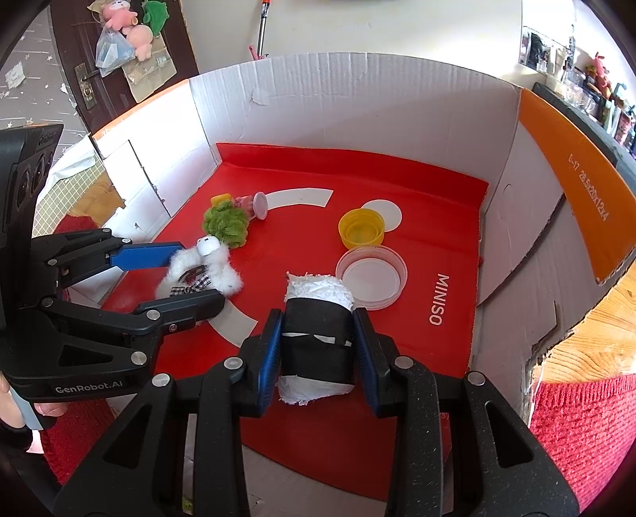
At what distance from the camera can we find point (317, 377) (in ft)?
0.286

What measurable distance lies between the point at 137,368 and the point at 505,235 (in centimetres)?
19.1

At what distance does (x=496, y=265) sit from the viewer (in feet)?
0.381

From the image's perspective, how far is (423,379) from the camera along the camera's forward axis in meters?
0.066

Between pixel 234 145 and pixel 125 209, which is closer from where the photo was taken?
pixel 125 209

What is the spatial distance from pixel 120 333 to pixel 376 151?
0.652ft

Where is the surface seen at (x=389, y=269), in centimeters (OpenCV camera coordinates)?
(4.4, 0.9, 14.3)

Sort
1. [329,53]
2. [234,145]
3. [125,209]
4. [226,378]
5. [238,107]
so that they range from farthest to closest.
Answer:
[234,145]
[238,107]
[125,209]
[329,53]
[226,378]

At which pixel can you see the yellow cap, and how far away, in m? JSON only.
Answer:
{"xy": [361, 229], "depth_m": 0.159}

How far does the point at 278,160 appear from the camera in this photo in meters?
0.212

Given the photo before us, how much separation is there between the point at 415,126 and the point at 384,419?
17.6 centimetres

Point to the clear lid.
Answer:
[372, 276]

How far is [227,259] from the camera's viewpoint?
0.508ft

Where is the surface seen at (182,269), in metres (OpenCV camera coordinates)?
(-0.090, 0.010, 0.148)

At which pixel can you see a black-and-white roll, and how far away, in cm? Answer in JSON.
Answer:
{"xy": [318, 330], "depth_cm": 10.0}

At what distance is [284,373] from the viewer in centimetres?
9.4

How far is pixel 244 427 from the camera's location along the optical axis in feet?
0.308

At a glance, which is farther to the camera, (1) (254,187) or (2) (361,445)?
(1) (254,187)

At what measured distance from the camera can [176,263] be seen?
0.149 m

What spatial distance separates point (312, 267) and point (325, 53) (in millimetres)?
150
